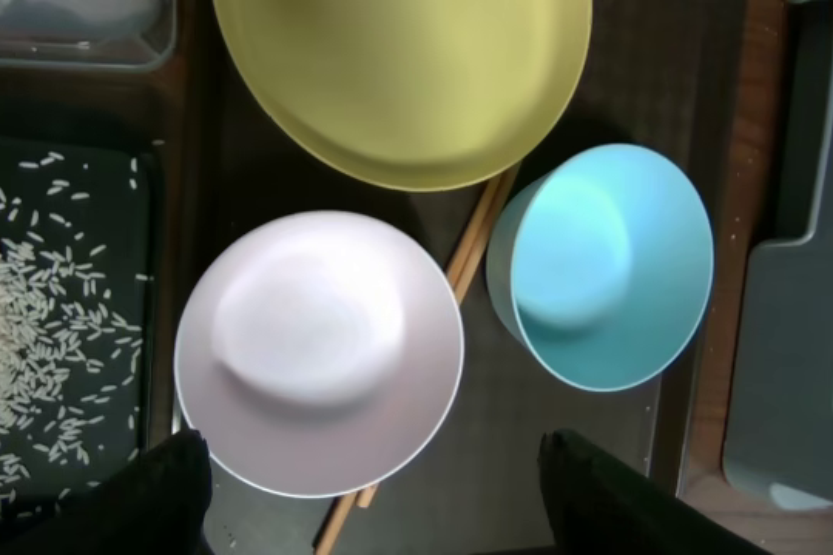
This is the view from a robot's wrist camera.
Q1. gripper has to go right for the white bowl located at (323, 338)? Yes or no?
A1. No.

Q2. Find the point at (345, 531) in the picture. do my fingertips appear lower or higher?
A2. Higher.

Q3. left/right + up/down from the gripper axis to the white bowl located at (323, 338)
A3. Left 2.4 cm, down 6.5 cm.

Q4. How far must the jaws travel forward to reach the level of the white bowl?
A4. 14.1 cm.

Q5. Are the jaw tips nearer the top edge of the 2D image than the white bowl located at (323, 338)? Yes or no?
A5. No.

